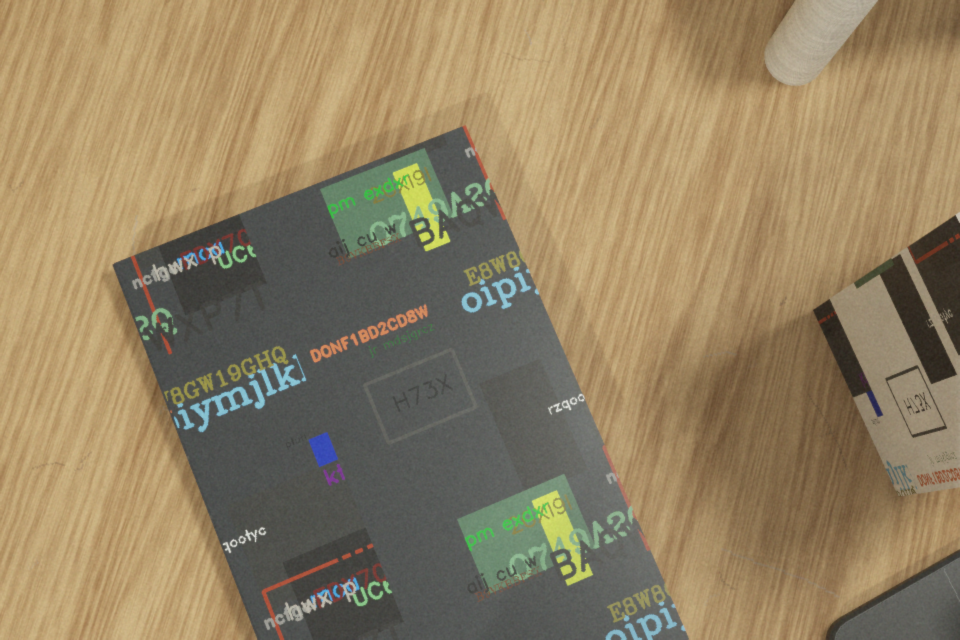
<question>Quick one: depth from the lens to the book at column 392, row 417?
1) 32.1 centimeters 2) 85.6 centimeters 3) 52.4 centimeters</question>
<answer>3</answer>
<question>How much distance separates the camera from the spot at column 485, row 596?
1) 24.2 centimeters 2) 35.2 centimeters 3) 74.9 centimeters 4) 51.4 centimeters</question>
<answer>4</answer>
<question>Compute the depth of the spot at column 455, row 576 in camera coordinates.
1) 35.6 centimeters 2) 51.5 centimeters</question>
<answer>2</answer>
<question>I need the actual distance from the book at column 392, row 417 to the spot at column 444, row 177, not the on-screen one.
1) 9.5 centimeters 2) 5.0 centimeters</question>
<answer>1</answer>
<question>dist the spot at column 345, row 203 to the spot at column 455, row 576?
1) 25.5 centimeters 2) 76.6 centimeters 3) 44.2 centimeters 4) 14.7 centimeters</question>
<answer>4</answer>
